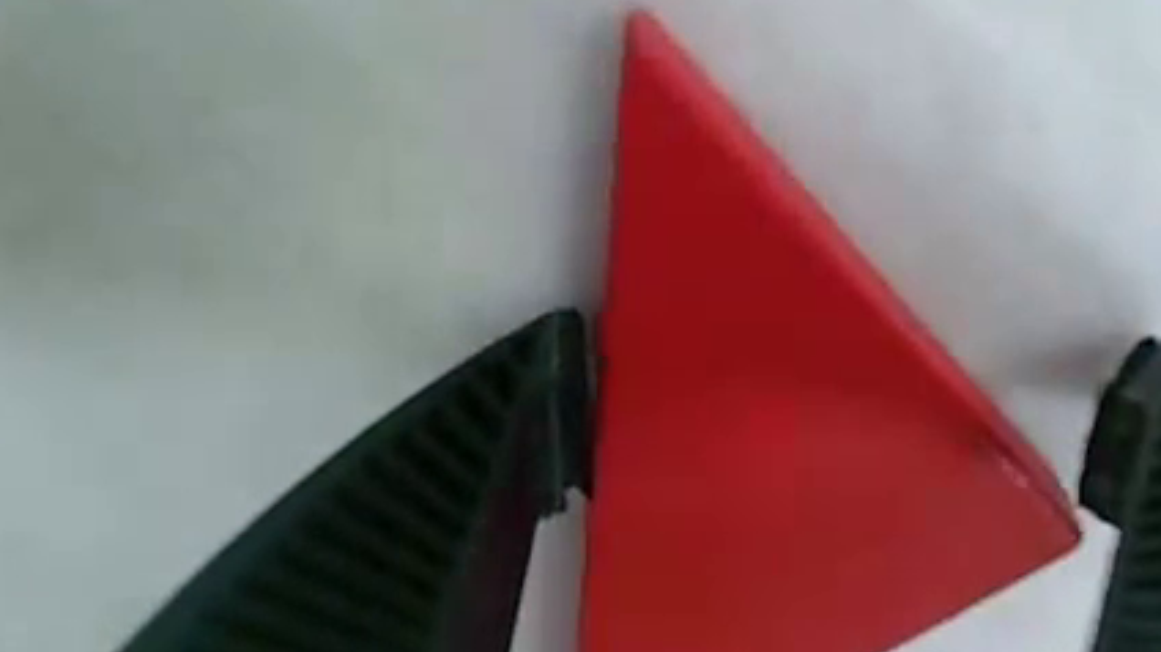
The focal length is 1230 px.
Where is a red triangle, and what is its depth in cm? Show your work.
Location: (811, 486)
Edges: (601, 414), (1027, 446)
Size in the image = sqrt((1027 - 601)^2 + (446 - 414)^2) = 427 px
Physical size ≈ 4.2 cm
Distance from the camera = focal length * physical size / size in the image = 1230 * 4.2 / 427 = 12.1 cm
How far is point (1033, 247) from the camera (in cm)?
11.3
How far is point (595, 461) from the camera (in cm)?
12.4
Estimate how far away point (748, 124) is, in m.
0.110
